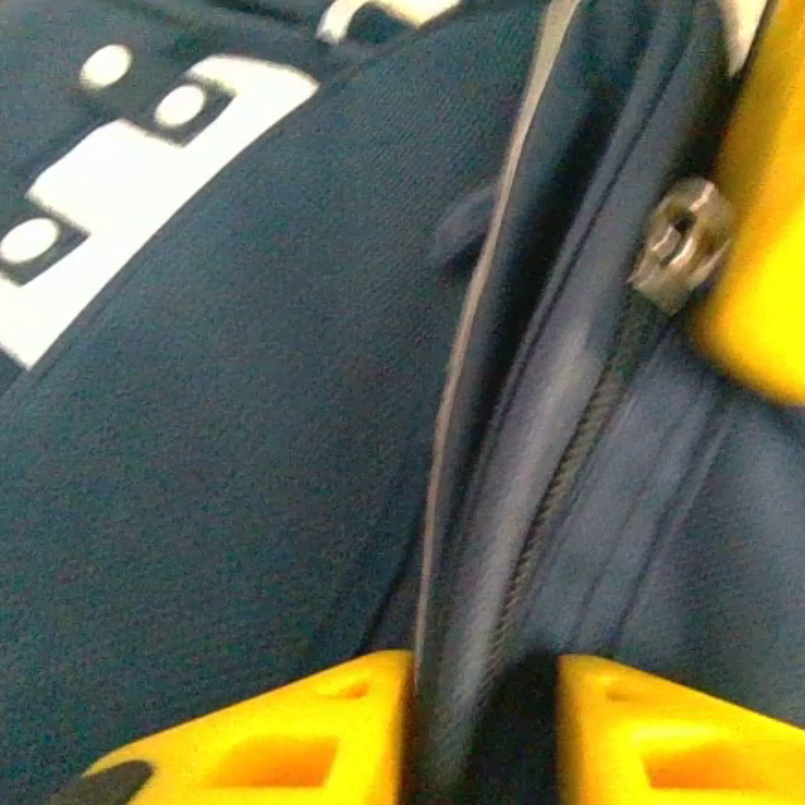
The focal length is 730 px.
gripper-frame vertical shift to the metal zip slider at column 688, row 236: 5 cm up
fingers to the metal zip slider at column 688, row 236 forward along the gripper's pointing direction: 2 cm
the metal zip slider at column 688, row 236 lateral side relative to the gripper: right
